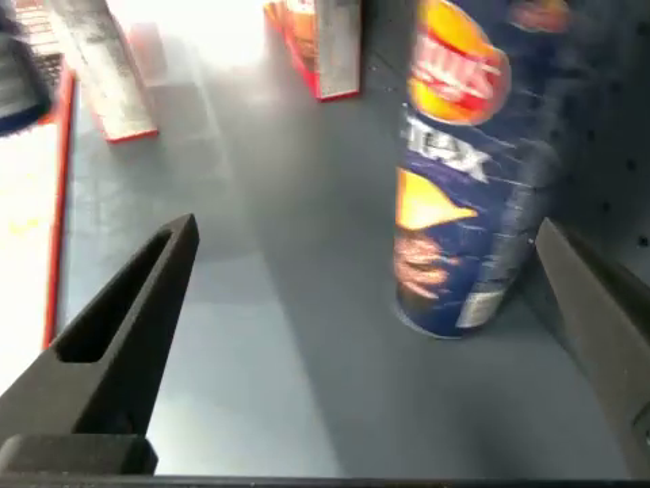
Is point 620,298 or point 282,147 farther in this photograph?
point 282,147

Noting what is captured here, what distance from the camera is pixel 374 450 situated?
0.245 meters

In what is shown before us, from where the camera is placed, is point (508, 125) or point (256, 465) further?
point (256, 465)

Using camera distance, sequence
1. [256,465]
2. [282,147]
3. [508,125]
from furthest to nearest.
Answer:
[282,147]
[256,465]
[508,125]

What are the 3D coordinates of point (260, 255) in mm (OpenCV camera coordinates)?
(-47, 9, 333)

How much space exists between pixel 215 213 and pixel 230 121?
127 millimetres

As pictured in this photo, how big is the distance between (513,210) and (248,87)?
0.373 meters

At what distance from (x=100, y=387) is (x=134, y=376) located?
0.039 feet

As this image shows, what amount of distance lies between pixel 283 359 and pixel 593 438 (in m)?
0.183

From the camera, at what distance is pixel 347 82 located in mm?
433

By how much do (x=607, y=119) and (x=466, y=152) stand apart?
0.254ft

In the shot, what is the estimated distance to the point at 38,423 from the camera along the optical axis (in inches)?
2.62

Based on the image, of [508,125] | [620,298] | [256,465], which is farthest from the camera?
[256,465]

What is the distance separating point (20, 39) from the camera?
8.14 inches

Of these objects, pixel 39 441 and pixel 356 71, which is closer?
pixel 39 441

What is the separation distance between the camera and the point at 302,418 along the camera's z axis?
0.842 ft

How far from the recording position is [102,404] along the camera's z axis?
7.3 cm

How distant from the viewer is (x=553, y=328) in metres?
0.275

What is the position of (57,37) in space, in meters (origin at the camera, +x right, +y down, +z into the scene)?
(-0.197, -0.152, 0.335)

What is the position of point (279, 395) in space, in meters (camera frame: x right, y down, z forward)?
(-0.026, 0.089, 0.265)

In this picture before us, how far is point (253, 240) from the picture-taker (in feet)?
1.121

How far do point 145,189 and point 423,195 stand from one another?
0.265 metres

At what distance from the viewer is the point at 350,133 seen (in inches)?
16.78
